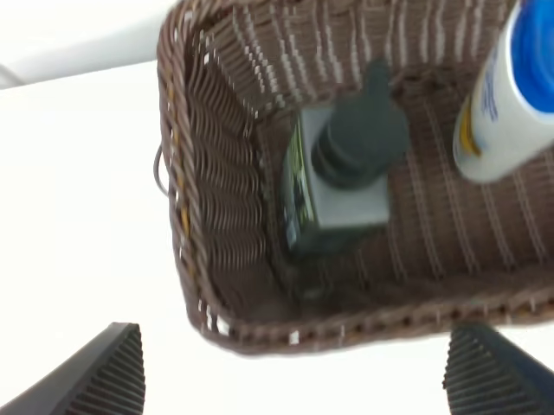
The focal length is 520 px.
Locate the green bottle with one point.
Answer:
(338, 173)

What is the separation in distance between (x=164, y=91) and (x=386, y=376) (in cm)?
20.5

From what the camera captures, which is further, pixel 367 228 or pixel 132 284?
pixel 132 284

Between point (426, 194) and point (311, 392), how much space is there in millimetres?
138

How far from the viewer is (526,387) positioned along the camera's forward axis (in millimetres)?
83

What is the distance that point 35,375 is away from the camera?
0.33 metres

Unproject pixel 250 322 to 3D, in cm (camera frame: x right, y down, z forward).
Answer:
(-1.1, 5.2, 23.5)

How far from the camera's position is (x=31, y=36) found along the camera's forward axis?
1.200 ft

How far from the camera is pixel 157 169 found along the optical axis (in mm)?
341

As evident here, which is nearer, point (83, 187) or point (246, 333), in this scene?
point (246, 333)

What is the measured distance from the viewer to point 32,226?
353 millimetres

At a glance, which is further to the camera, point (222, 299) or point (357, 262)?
point (357, 262)

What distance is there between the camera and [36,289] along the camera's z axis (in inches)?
13.55

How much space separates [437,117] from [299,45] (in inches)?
3.87

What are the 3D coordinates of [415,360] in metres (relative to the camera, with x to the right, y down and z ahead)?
(0.082, 0.092, 0.313)

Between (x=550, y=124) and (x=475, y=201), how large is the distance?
10.5cm

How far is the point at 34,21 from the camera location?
0.35 m

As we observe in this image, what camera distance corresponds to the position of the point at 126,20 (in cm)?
36.2
